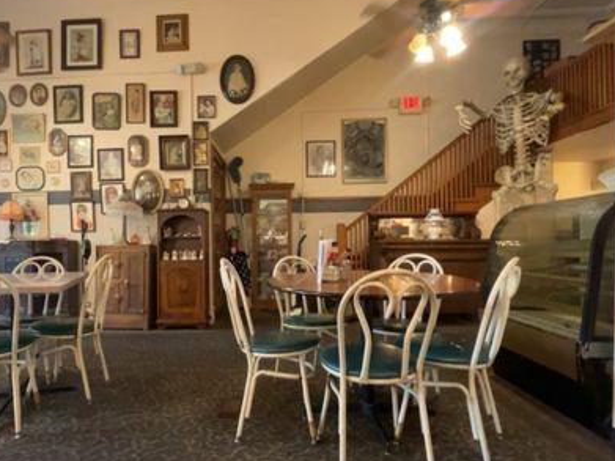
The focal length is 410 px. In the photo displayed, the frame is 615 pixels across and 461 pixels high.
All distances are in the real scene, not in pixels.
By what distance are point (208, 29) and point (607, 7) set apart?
20.9ft

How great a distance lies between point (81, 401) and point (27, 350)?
550mm

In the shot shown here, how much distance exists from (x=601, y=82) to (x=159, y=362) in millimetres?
5625

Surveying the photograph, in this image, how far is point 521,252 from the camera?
11.3 feet

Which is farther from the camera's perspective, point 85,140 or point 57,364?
point 85,140

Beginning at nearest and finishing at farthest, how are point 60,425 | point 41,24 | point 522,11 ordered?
1. point 60,425
2. point 41,24
3. point 522,11

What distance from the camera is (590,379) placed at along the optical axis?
99.8 inches

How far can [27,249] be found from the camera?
15.4ft

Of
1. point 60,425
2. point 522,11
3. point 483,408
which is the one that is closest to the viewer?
point 60,425

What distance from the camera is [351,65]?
23.1 ft

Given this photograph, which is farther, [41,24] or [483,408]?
[41,24]

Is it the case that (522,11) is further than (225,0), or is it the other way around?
(522,11)

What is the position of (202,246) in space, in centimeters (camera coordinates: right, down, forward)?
(-138, 20, 511)

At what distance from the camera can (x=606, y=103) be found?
4.92 m

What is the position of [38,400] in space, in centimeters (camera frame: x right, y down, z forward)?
(-183, 116, 255)

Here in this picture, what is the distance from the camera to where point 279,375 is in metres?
2.22

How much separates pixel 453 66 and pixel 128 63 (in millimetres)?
5175

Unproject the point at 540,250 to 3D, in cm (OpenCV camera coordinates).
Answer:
(171, 16, 326)

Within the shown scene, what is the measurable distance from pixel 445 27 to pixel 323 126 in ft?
11.3

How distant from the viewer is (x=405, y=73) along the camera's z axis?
710cm

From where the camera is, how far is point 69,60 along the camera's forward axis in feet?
16.9

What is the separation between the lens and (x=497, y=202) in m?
5.89

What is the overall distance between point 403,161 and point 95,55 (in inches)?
193
